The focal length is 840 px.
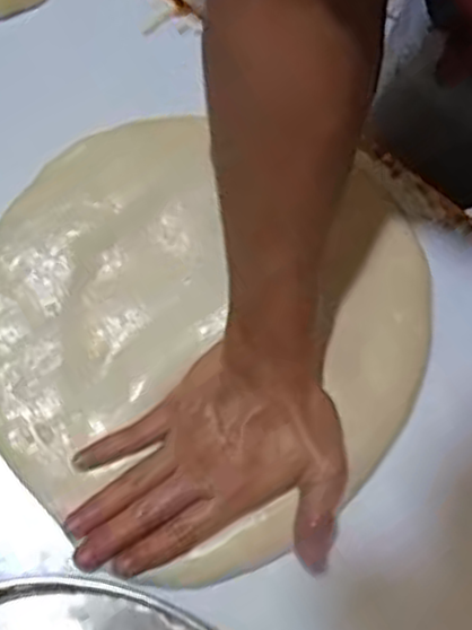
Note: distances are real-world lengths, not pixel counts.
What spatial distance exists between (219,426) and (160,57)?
314 mm

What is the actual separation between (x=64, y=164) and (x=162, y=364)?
166 millimetres

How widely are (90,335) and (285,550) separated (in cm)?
19.0

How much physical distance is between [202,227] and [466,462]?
0.242m

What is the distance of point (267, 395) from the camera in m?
0.530

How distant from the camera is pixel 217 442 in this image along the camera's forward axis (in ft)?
1.781

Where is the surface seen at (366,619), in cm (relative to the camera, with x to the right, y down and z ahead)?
(8.1, 19.1, 55.0)

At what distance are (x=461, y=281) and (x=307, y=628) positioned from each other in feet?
0.847

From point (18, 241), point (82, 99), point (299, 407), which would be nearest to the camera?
point (299, 407)

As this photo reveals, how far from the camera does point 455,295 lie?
0.610 meters

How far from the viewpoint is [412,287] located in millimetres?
602

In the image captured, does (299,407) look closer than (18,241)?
Yes

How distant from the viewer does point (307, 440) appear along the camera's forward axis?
53.2cm

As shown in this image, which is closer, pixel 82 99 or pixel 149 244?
pixel 149 244

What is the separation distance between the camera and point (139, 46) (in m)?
0.676

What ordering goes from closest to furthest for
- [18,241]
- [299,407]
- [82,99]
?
[299,407] < [18,241] < [82,99]

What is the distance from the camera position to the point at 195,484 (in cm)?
53.9

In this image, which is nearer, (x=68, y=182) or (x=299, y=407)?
(x=299, y=407)

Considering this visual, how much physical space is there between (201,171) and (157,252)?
68 millimetres

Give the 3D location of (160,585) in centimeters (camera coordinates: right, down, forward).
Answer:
(-4.8, 17.1, 54.3)

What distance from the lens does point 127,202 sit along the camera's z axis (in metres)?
0.599

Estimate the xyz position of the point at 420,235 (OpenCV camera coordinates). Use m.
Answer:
(0.132, -0.058, 0.619)

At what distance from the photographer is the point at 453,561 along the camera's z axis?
0.570 meters
